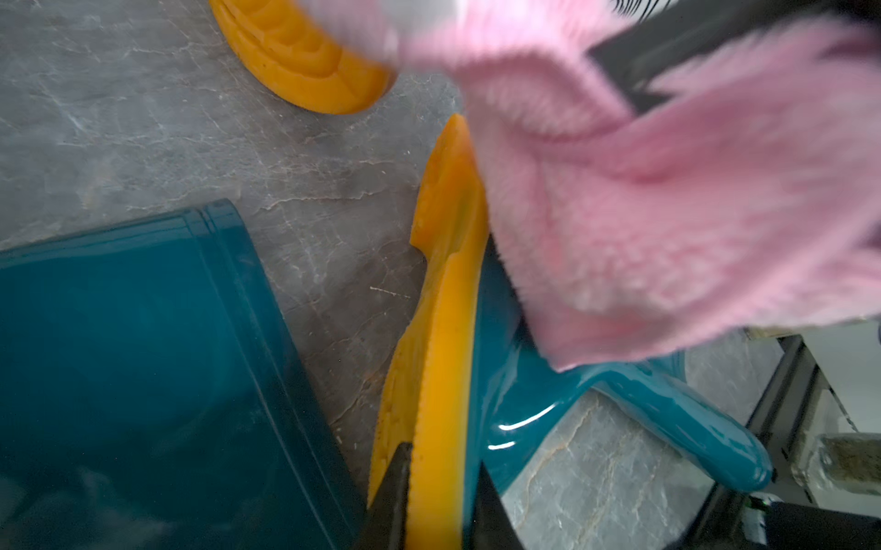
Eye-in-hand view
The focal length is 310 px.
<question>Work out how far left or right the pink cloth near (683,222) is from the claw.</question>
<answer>right by 3.9 cm</answer>
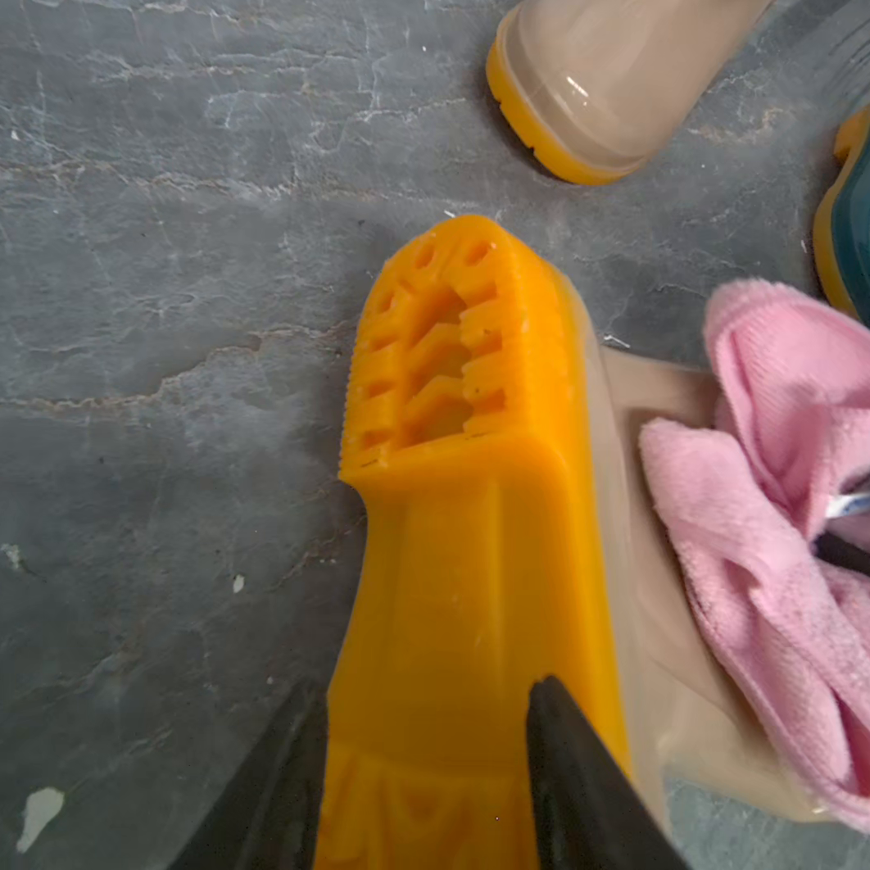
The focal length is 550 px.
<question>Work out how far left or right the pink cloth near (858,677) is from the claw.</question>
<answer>right by 13.6 cm</answer>
